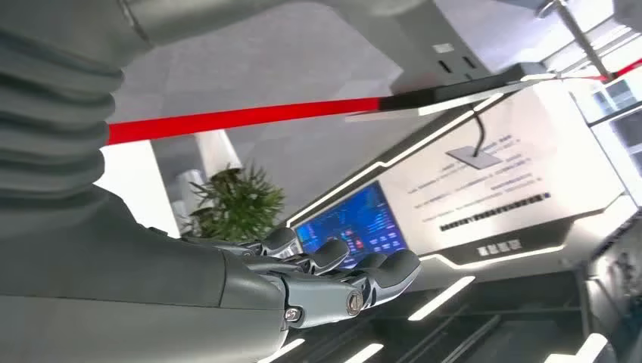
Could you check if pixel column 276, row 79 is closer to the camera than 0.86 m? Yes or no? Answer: No.
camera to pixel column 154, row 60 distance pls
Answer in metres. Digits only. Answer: 1.59
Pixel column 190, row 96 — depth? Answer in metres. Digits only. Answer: 1.93
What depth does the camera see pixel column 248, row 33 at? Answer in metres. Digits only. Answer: 1.65
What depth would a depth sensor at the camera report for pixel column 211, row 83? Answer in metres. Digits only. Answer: 1.89
